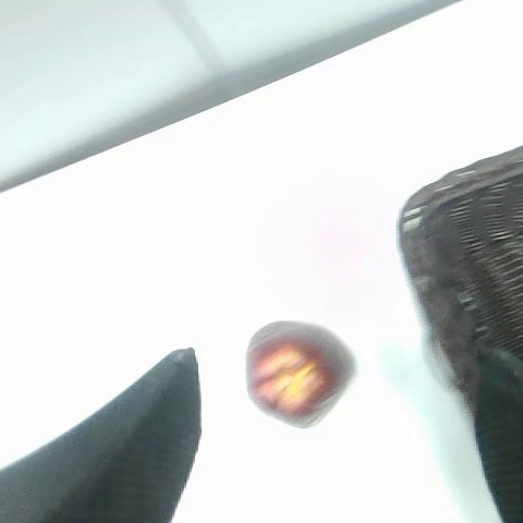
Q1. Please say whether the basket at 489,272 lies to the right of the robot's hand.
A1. yes

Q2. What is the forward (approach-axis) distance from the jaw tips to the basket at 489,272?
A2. 22.5 cm

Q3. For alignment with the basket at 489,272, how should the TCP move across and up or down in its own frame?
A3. right 10.5 cm, down 7.3 cm

